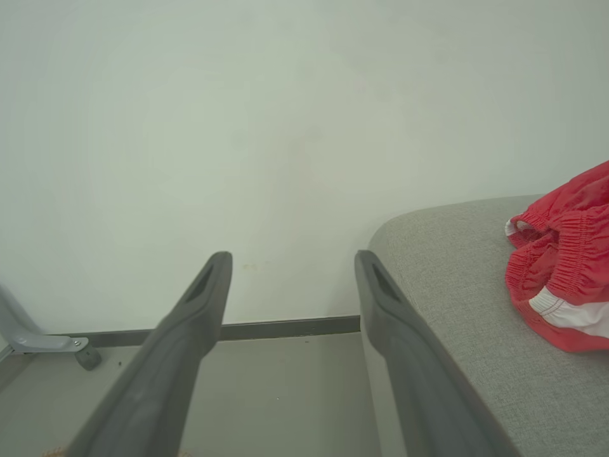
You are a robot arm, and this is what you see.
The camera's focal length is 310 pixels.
1. Less than 20 cm between the lens and point (390, 91)? Return JSON.
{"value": false}
2. Camera-to-point (376, 225) range, in cm? Return JSON.
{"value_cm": 59.2}
3. Point (488, 394) and point (146, 403): which one is nearer to the camera? Return JSON.
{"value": "point (146, 403)"}
4. camera to point (542, 15) distance pls
Use cm. Return JSON.
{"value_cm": 43.0}
5. How far does the camera sit from point (412, 207), in cm? Return JSON.
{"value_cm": 56.9}
6. Between point (376, 225) and point (386, 178), what's the distance, in cm? Return JSON.
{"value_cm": 9.1}
